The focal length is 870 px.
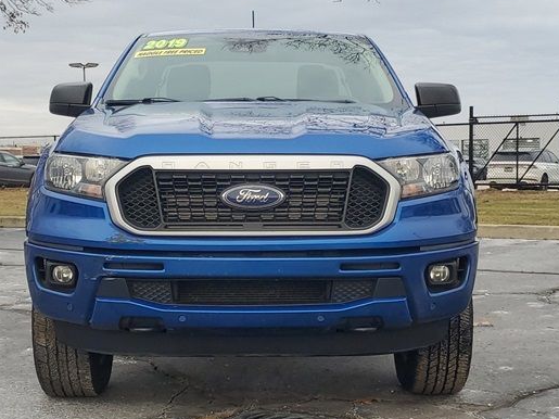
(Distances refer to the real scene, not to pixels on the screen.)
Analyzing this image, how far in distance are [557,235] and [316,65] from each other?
736cm

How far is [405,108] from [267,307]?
5.25 feet

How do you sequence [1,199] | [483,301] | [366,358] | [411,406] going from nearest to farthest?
[411,406]
[366,358]
[483,301]
[1,199]

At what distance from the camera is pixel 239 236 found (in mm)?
3279

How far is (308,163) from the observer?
11.0 ft

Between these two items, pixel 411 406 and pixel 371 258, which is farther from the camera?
pixel 411 406

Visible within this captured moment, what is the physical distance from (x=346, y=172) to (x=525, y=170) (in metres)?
20.5

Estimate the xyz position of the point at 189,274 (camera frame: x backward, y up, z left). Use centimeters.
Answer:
(-325, -24, 34)

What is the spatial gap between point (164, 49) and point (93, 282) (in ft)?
7.02

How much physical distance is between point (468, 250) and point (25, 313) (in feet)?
12.2

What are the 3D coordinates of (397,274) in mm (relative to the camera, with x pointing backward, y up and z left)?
(-3330, -245, -449)

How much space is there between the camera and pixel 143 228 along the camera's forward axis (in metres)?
3.31

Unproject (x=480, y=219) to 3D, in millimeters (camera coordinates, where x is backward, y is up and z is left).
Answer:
(-13240, -154, -3025)

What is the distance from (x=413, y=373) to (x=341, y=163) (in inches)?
46.3

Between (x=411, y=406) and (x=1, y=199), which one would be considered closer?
(x=411, y=406)

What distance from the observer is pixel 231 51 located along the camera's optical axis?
16.5 feet

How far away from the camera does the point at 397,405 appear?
3.93 metres

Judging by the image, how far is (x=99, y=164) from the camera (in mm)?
3412

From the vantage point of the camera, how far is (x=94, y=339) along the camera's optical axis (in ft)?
11.4

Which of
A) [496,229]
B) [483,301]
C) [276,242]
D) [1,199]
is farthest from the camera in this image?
[1,199]

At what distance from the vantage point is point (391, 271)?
332cm

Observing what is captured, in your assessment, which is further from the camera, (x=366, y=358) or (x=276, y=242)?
(x=366, y=358)

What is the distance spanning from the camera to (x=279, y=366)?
4696mm
